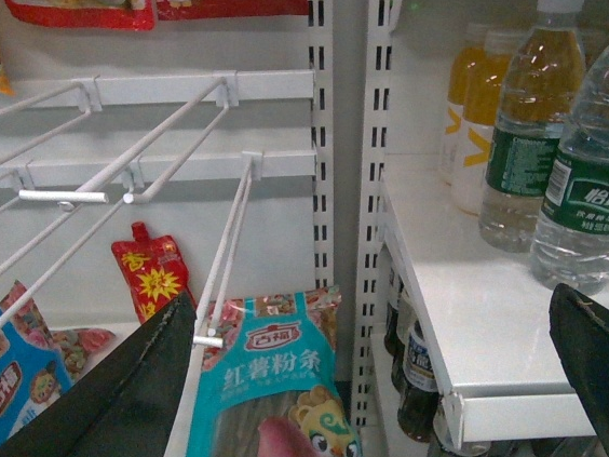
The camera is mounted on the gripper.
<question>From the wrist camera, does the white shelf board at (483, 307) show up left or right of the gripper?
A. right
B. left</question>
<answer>A</answer>
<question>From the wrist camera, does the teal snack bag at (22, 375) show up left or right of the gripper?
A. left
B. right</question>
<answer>A</answer>
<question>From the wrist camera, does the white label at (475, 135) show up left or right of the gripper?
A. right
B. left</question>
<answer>A</answer>
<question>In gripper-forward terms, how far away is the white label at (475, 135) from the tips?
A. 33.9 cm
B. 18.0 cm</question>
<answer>A</answer>
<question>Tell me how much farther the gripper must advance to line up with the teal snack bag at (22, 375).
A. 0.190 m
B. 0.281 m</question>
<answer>A</answer>
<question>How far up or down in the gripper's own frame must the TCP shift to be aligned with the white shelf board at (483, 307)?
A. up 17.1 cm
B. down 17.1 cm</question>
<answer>B</answer>
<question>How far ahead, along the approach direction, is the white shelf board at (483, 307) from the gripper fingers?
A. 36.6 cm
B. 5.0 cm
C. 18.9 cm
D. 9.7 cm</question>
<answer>C</answer>
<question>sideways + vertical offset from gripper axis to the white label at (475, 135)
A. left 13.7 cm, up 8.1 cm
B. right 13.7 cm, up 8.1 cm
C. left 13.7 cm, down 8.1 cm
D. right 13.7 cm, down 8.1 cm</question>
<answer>D</answer>
